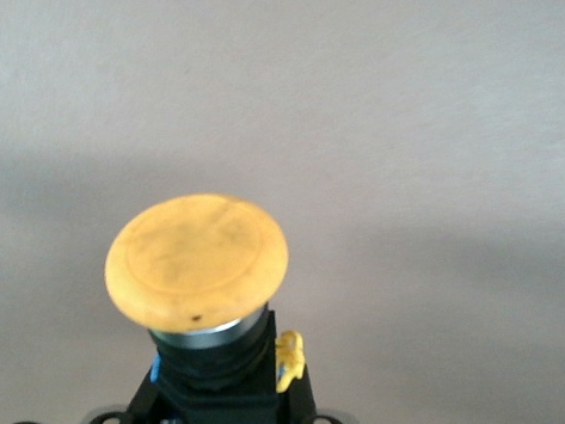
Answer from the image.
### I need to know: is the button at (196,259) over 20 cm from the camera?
Nope

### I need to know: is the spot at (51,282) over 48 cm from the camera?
Nope

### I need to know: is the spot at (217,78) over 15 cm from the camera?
Yep

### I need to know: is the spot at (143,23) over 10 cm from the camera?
Yep

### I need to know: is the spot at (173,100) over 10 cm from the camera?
Yep

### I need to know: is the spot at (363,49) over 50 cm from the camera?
Nope

